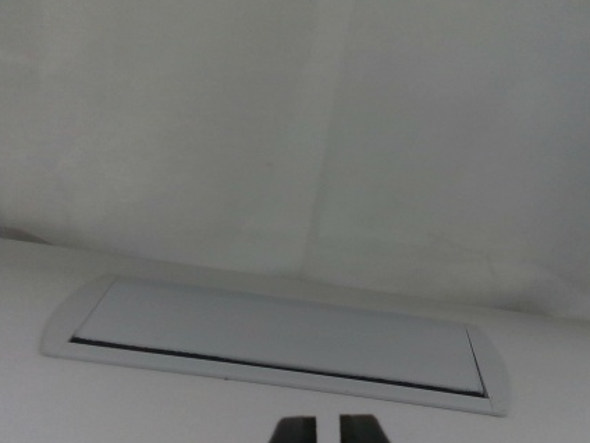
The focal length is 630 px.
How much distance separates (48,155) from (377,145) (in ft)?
0.917

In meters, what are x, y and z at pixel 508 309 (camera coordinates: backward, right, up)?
(-0.568, 0.197, -0.082)

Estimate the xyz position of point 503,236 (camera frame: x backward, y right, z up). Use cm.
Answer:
(-53.6, 18.1, -1.3)

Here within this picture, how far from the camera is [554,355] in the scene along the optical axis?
490 mm

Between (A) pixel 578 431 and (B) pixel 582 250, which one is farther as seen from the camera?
(B) pixel 582 250

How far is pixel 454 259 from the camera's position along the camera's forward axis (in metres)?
0.552

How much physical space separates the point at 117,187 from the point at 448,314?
0.307 m

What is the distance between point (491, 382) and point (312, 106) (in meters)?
0.252

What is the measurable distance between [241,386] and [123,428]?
0.259 feet

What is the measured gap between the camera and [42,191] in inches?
22.62

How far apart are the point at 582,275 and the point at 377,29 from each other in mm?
284

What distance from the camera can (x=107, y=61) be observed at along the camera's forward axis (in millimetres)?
510

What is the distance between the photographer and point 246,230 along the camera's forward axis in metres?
0.563

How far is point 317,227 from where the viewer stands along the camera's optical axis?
552 millimetres

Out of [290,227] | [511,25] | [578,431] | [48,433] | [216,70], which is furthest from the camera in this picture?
[290,227]

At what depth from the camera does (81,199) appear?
1.878 ft

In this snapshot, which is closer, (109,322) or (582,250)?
(109,322)

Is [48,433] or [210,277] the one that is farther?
[210,277]

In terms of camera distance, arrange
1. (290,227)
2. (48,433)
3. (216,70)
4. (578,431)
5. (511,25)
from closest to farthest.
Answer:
(48,433) < (578,431) < (511,25) < (216,70) < (290,227)

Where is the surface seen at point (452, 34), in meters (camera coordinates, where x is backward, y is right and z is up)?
(-0.464, 0.117, 0.139)

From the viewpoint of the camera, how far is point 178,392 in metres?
0.408

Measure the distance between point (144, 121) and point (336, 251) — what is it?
195 millimetres

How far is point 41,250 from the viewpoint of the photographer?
0.571 m
